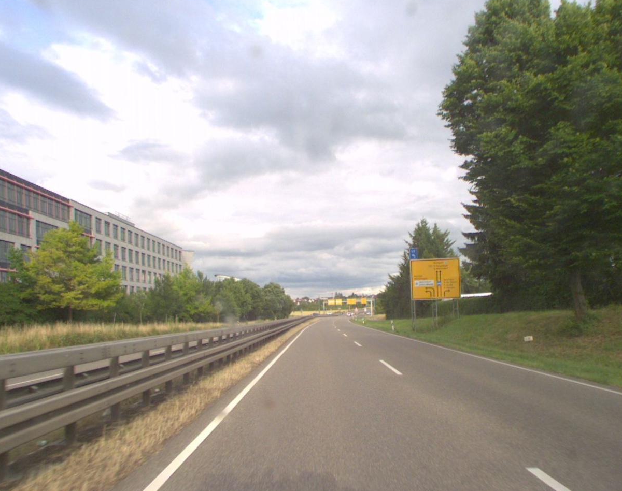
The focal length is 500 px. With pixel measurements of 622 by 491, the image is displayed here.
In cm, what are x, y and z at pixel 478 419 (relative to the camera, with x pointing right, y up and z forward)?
(238, -244, 683)

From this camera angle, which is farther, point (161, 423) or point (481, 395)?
point (481, 395)

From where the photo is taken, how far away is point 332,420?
7016 millimetres

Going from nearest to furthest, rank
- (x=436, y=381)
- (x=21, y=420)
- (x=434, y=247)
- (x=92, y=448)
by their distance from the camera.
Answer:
(x=21, y=420) < (x=92, y=448) < (x=436, y=381) < (x=434, y=247)

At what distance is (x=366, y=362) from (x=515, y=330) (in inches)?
541

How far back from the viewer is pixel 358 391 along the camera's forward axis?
9552 mm

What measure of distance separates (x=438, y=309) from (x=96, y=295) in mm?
41390

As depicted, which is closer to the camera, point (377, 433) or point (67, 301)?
point (377, 433)

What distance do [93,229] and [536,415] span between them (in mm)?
81364

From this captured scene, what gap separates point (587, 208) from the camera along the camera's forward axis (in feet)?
55.4

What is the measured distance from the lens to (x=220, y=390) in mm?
9769

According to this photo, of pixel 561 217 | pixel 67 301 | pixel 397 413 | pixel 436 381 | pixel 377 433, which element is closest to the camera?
pixel 377 433

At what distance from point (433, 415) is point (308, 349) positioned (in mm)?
14983

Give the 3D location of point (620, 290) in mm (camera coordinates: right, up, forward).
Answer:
(17436, -2548, 28053)

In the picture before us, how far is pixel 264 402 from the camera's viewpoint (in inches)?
335

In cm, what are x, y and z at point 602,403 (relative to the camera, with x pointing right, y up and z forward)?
(481, -257, 799)

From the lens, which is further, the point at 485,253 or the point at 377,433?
the point at 485,253

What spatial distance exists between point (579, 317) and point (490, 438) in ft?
55.0

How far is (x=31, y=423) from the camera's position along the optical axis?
434 centimetres

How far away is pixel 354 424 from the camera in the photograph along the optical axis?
259 inches

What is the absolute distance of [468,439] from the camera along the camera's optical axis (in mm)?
5992

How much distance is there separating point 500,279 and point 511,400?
36493mm

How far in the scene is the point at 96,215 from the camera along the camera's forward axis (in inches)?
3175
